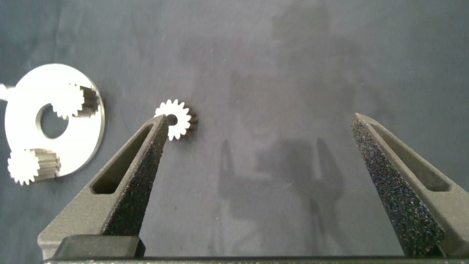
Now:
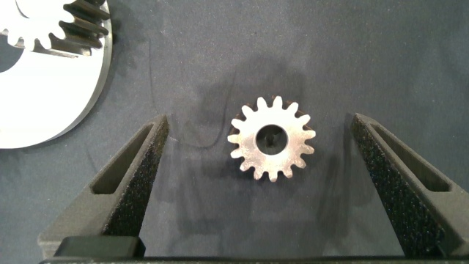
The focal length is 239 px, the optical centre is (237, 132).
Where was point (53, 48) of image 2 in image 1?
[78, 115]
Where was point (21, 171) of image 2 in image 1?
[75, 186]
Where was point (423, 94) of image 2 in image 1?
[243, 78]
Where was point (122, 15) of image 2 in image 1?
[106, 95]
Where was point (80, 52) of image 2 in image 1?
[90, 115]
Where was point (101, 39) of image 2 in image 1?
[98, 107]
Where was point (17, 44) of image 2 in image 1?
[66, 118]
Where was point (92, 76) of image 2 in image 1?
[98, 125]
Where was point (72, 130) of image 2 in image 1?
[94, 156]
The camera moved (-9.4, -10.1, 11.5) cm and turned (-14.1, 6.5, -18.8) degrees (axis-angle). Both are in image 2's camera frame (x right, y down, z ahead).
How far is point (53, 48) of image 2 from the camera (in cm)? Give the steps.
Match in image 1: (78, 115)
Lens distortion: small
Corrected for the turn = (78, 115) rotated by (14.1, -6.5, 18.8) degrees = (48, -16)
Parallax in y = -16 - 48 = -64 px
Pixels from centre = -16 - 132 = -148 px
Depth = (focal length * move down - pixels from centre * move ahead) / parallax = (239 * (-10.1) - (-148) * 11.5) / (-64) = (-2413.9 - (-1702)) / (-64) = -711.9 / (-64) = 11.1 cm
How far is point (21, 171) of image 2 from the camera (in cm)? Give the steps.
Match in image 1: (75, 186)
Lens distortion: small
Corrected for the turn = (75, 186) rotated by (14.1, -6.5, 18.8) degrees = (32, 65)
Parallax in y = 65 - 171 = -106 px
Pixels from centre = 65 - 132 = -67 px
Depth = (focal length * move down - pixels from centre * move ahead) / parallax = (239 * (-10.1) - (-67) * 11.5) / (-106) = (-2413.9 - (-770.5)) / (-106) = -1643.4 / (-106) = 15.5 cm
